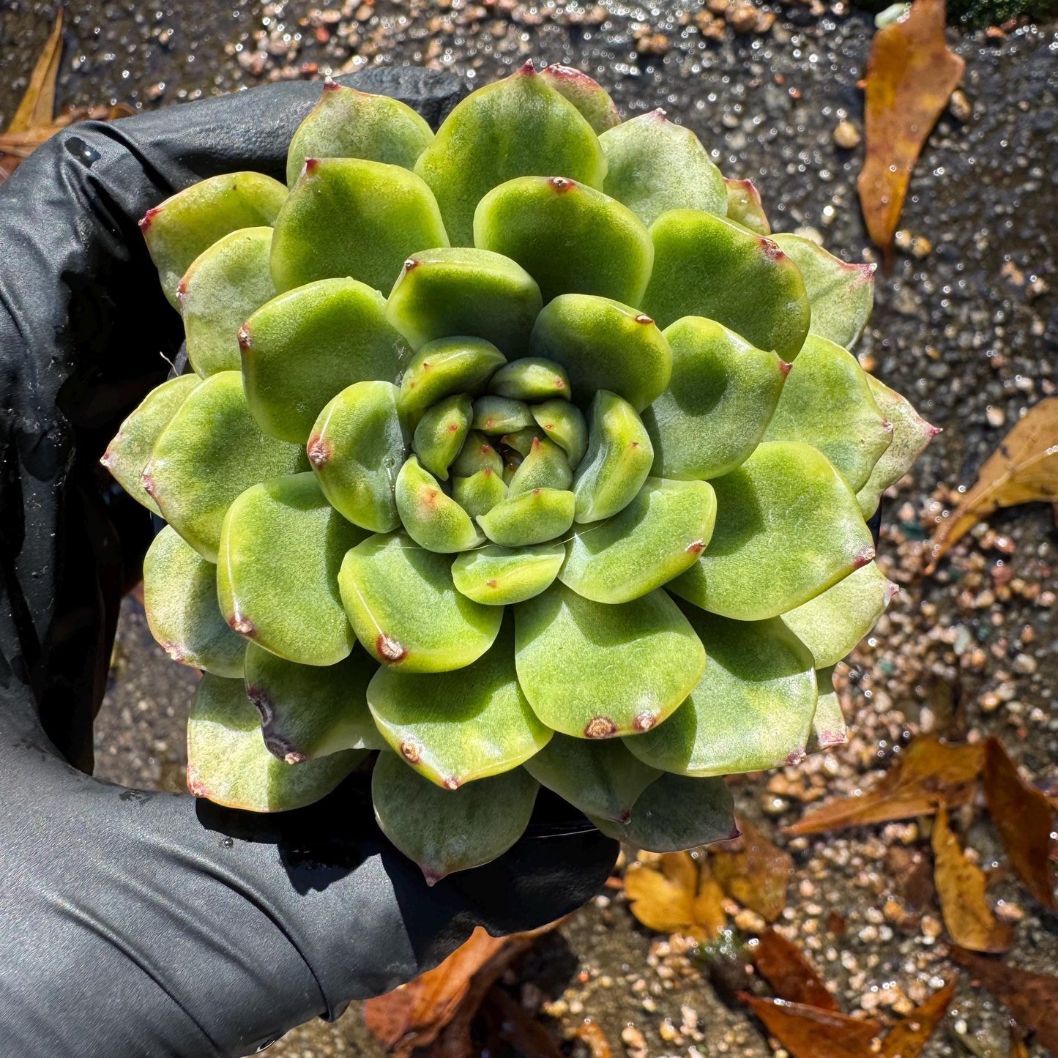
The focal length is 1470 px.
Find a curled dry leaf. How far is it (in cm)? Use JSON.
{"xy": [905, 787], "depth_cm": 31.1}
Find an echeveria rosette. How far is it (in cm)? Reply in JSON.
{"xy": [510, 471], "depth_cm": 20.4}
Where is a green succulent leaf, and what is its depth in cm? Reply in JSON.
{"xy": [777, 534], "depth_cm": 19.5}
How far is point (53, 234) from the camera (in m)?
0.249
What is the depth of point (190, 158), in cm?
25.9
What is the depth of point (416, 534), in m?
0.196
